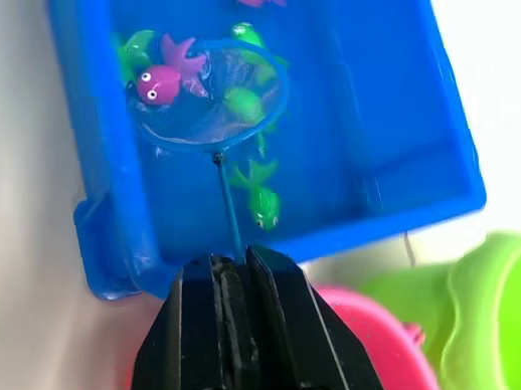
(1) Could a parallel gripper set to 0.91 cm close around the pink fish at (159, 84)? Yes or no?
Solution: No.
